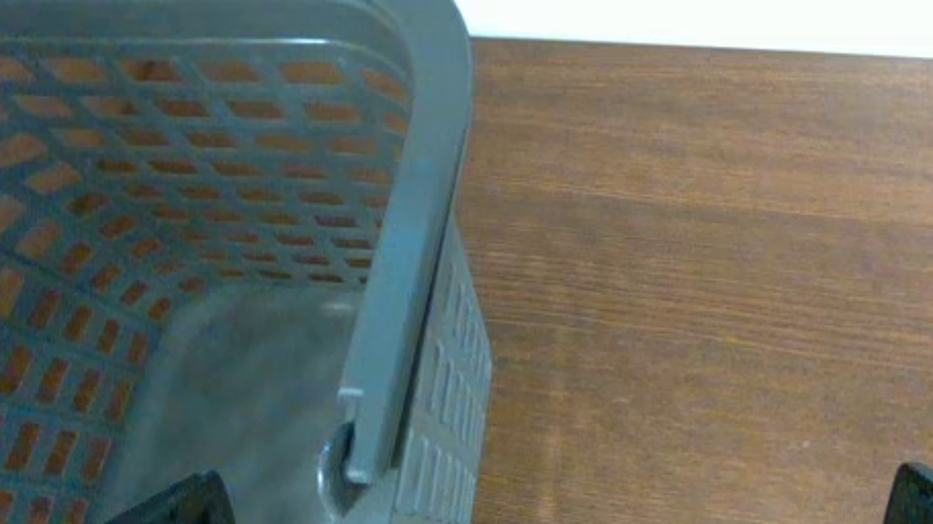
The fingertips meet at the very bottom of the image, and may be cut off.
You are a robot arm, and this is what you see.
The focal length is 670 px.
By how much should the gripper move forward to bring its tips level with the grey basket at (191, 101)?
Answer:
26.6 cm
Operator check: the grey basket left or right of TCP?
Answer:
Left
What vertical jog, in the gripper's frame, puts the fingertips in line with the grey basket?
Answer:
Up: 0.2 cm
